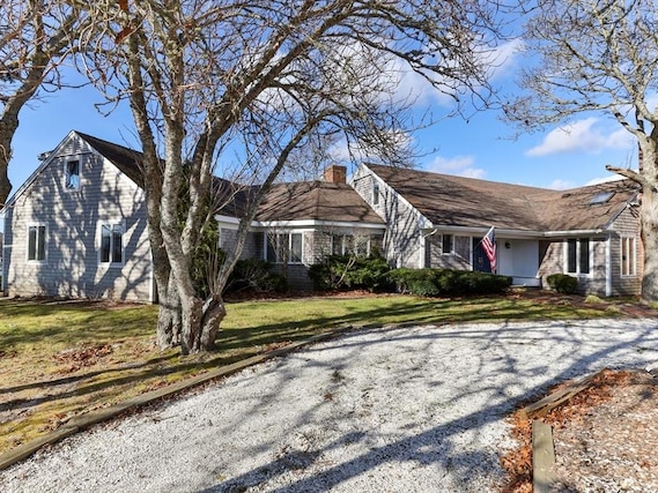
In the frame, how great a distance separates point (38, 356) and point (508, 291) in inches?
611

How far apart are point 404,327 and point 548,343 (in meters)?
2.77

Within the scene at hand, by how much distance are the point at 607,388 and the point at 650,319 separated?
7.69 meters

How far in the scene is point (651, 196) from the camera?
47.3ft

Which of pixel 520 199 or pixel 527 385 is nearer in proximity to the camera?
pixel 527 385

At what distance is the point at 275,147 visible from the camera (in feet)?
27.1

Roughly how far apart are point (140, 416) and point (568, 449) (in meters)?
4.12

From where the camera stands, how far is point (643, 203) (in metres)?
14.7

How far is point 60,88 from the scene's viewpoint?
11.8 feet

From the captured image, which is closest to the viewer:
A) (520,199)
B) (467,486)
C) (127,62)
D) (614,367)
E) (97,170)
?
(467,486)

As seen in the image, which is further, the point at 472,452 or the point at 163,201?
the point at 163,201

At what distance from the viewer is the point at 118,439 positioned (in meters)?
4.00

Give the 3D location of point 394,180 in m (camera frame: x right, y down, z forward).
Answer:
(3.15, -3.15, 20.60)

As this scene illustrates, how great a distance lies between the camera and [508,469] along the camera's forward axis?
135 inches

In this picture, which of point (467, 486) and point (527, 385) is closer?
point (467, 486)

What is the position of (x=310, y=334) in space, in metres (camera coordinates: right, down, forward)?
(-0.36, 1.73, 8.48)

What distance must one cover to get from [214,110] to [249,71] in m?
0.83

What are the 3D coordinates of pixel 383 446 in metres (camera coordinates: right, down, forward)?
(0.48, 1.77, 3.81)

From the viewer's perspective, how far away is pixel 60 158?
638 inches

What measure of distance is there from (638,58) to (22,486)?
54.6 feet

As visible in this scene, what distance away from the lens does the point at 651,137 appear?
47.4 ft

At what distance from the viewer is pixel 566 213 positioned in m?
19.8

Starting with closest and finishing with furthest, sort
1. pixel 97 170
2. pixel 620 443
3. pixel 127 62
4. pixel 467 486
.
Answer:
pixel 467 486, pixel 620 443, pixel 127 62, pixel 97 170
